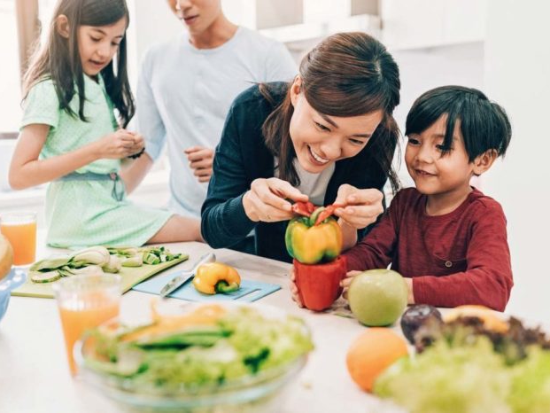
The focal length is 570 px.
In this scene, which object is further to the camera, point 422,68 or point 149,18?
point 149,18

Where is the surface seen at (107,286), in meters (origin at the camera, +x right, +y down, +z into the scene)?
(-0.24, 0.11, 0.81)

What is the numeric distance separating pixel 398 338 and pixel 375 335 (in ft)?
0.11

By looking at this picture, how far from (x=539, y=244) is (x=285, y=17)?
192 cm

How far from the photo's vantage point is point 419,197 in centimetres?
137

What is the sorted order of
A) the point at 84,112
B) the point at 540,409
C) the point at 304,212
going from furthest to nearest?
1. the point at 84,112
2. the point at 304,212
3. the point at 540,409

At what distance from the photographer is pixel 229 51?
2.07 meters

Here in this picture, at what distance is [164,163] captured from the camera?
372 centimetres

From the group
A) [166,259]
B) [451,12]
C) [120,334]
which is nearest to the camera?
[120,334]

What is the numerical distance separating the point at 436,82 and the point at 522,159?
2.96 ft

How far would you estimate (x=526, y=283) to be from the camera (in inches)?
81.2

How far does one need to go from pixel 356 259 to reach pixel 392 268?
159mm

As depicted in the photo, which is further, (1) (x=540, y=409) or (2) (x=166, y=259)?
(2) (x=166, y=259)

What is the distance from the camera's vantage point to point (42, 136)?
1738 millimetres

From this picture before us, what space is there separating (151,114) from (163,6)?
4.89 ft

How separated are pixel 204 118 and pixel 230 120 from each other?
24.6 inches

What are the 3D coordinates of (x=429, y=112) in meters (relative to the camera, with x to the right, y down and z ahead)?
(0.33, -0.20, 1.24)

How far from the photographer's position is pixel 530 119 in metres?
2.01

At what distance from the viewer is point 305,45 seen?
311 cm

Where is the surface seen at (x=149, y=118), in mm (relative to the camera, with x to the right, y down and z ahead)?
(-481, -337, 2200)

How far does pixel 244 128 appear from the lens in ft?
4.79

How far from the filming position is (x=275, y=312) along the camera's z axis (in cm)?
75

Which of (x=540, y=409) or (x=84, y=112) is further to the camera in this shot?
(x=84, y=112)
